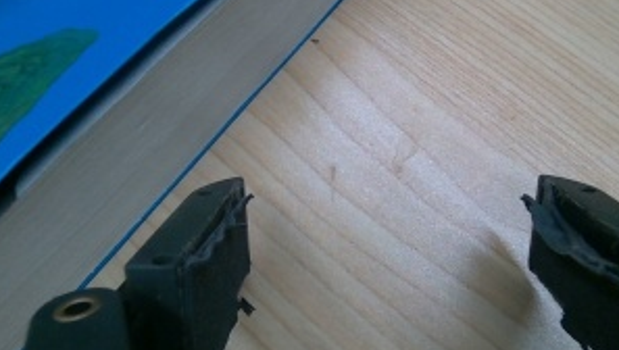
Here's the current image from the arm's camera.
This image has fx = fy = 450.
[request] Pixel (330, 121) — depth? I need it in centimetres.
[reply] 12.5 centimetres
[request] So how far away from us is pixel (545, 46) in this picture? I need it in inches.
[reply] 5.2 inches
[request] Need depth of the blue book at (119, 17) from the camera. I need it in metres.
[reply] 0.095 metres
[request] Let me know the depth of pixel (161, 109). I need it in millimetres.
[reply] 101 millimetres
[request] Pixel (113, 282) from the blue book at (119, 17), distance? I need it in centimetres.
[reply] 5.9 centimetres
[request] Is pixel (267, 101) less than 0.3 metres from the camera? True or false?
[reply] true
